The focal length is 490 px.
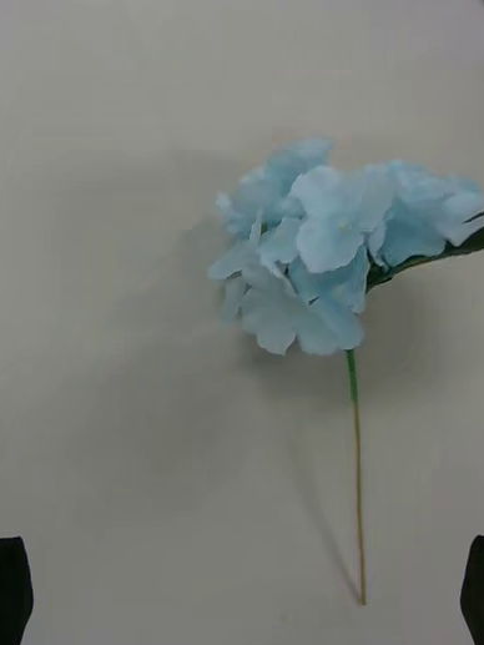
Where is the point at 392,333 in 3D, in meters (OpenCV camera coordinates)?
(0.113, 0.008, 0.367)

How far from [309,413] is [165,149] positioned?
206mm

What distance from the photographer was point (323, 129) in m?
0.383

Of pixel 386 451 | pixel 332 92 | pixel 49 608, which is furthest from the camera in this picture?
pixel 332 92

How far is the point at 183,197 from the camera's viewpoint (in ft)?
1.089

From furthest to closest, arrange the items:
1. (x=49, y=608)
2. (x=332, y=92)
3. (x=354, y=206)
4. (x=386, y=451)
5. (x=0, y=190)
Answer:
1. (x=332, y=92)
2. (x=386, y=451)
3. (x=0, y=190)
4. (x=49, y=608)
5. (x=354, y=206)

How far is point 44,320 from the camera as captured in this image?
0.288m

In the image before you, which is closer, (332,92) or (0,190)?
(0,190)

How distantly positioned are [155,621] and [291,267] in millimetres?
212

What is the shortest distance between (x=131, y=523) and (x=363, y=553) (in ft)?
0.509

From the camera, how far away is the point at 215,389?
31.4cm

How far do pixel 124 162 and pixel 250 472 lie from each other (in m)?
0.218

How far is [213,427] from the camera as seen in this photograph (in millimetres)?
309

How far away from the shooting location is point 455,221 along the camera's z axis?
218 millimetres

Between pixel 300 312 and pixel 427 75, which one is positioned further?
pixel 427 75

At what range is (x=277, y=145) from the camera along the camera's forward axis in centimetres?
36.6

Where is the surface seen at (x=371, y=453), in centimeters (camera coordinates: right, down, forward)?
(9.0, 9.1, 34.2)

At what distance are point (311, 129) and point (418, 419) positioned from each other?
9.34 inches

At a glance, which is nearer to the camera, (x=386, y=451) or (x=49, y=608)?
(x=49, y=608)

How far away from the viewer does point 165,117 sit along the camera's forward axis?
0.339 m

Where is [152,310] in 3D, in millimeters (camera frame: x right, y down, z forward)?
(-56, -8, 310)

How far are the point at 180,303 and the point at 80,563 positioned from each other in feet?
0.522

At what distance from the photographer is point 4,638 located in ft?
0.301
